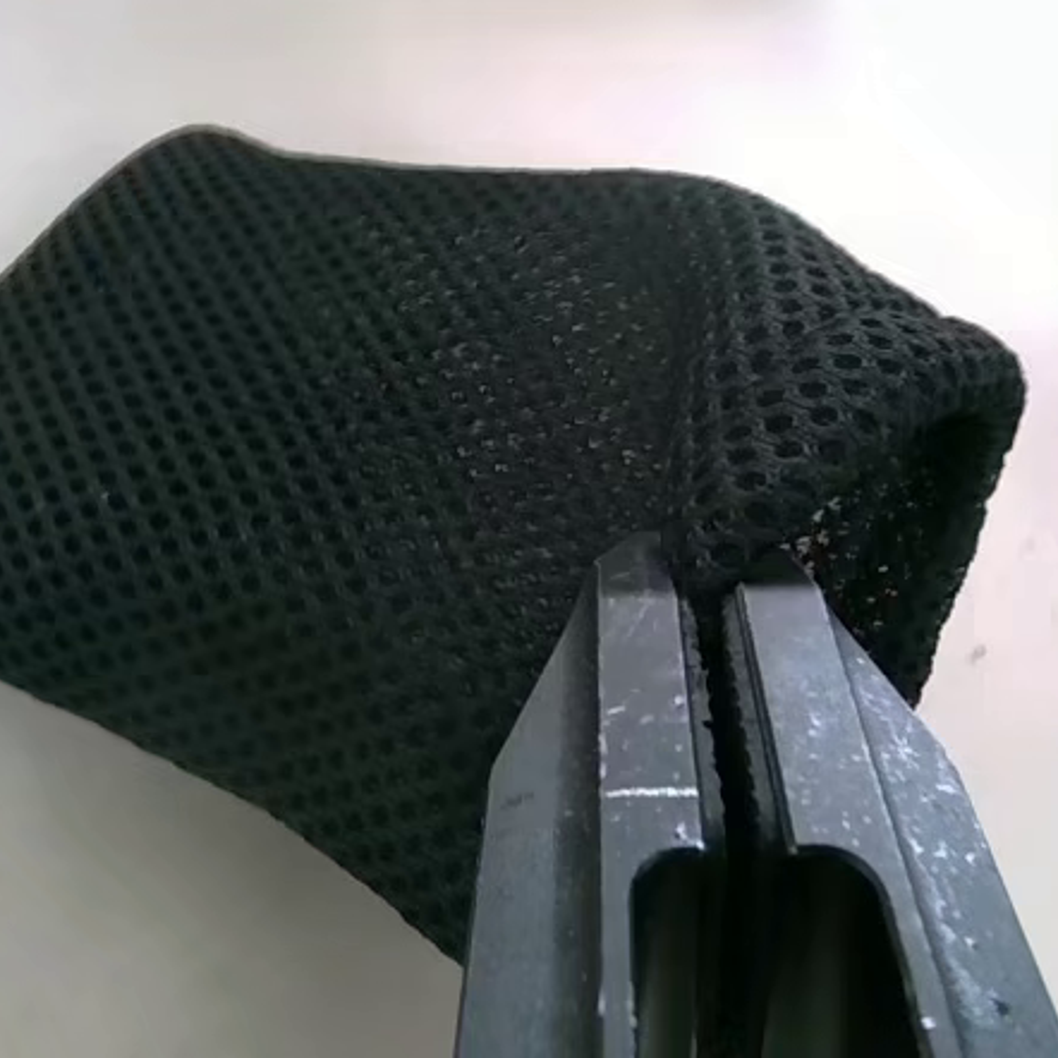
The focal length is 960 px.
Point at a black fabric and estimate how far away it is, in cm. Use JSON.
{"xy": [264, 472], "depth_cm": 10.8}
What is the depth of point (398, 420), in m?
0.11
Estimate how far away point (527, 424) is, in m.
0.11
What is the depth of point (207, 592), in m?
0.10
